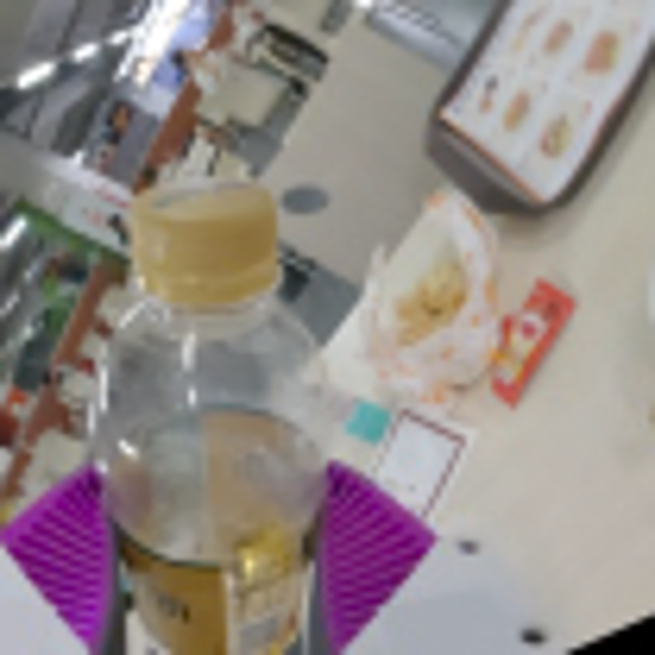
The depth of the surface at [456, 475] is 37.4 centimeters.
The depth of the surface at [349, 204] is 79.6 centimeters.
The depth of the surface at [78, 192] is 584.9 centimeters.
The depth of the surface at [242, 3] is 367.2 centimeters.
